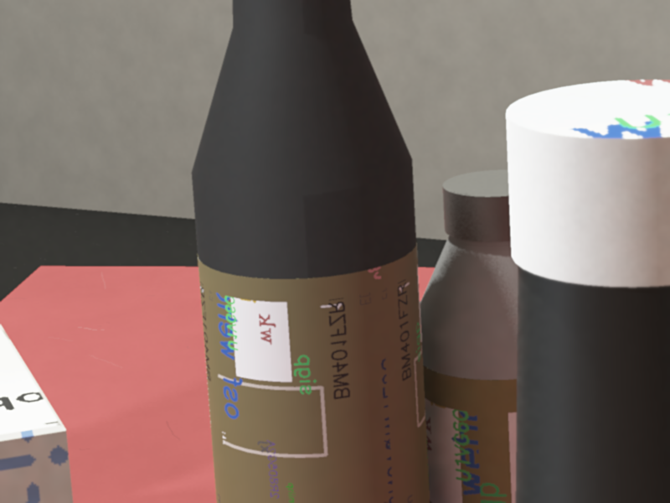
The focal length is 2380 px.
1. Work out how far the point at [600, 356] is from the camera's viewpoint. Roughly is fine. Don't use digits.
twenty-seven centimetres
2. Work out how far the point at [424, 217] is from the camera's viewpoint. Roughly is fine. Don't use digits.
four hundred twenty-one centimetres
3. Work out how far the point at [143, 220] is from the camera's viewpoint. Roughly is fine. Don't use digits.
four hundred forty-six centimetres
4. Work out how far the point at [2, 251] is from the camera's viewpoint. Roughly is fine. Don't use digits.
four hundred thirty-one centimetres
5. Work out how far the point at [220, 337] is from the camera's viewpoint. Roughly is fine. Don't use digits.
sixty-four centimetres
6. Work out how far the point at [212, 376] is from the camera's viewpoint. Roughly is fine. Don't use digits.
sixty-five centimetres
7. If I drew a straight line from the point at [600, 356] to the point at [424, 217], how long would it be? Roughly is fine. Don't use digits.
three hundred ninety-five centimetres
